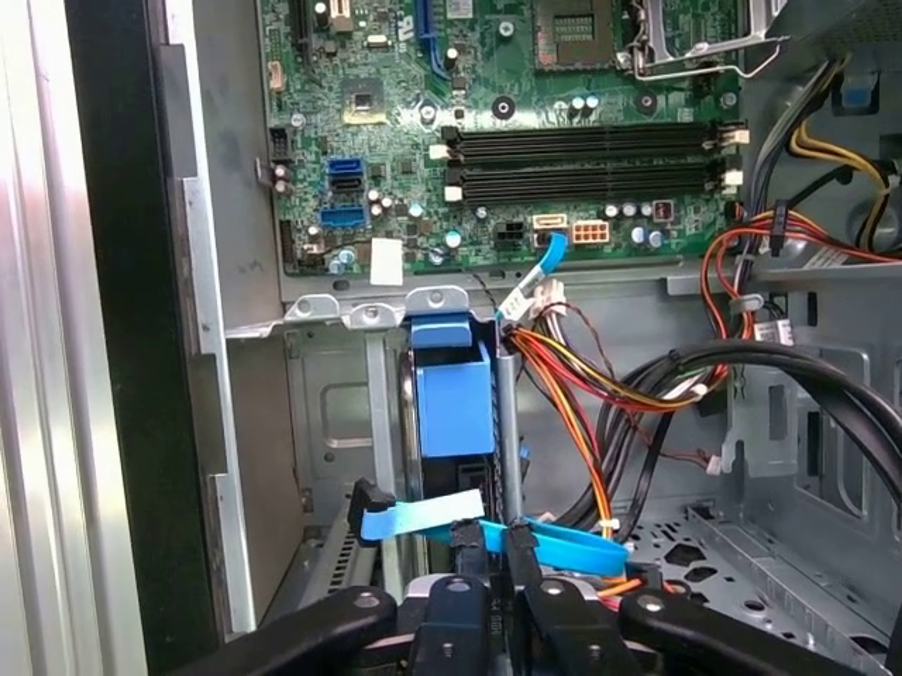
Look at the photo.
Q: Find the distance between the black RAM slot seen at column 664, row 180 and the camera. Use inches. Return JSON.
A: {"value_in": 11.6}
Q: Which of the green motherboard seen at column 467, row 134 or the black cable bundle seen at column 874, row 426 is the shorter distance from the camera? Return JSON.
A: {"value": "black cable bundle"}
